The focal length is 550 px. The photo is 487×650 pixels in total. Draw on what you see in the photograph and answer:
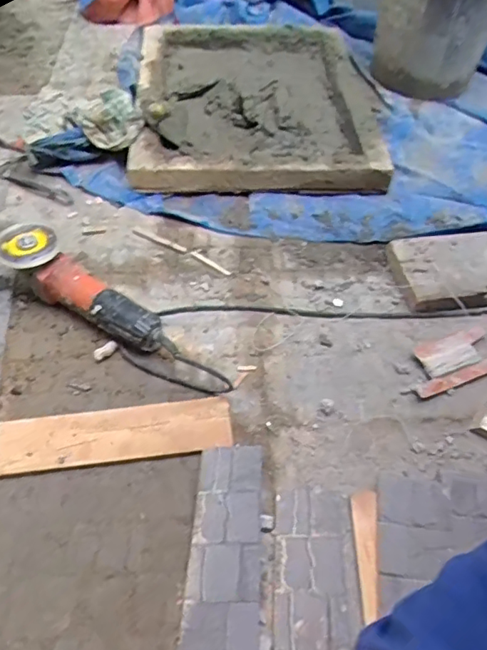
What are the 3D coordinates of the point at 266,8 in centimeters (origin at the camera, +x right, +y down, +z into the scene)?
(6.3, -86.9, 151.7)

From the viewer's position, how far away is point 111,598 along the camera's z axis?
0.60 m

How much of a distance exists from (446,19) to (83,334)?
1010 millimetres

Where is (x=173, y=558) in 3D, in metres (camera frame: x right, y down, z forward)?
(-0.078, 0.262, 0.622)

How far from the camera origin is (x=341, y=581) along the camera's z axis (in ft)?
2.00

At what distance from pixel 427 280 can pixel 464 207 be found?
0.877 feet

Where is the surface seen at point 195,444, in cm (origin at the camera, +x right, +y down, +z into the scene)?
(-6.2, 15.3, 70.8)

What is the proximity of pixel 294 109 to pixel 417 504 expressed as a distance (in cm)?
84.4

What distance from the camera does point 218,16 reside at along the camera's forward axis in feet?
4.81

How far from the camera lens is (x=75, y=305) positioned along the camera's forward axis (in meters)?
0.81

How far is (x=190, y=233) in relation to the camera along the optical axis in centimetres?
97.9

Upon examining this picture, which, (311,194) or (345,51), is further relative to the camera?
(345,51)

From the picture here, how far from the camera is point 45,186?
1037 mm

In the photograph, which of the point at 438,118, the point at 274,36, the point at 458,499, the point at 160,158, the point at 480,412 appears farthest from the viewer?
the point at 274,36

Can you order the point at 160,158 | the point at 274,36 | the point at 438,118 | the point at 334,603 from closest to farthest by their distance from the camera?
the point at 334,603
the point at 160,158
the point at 438,118
the point at 274,36

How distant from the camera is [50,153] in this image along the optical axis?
3.373ft

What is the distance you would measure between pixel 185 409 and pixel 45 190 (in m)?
0.55

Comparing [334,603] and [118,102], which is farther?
[118,102]

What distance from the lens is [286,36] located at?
138.4 cm

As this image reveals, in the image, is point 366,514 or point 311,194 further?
point 311,194

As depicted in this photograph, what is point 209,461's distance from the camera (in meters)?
0.69

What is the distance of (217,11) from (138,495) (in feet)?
4.31

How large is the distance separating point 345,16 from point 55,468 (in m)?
1.36
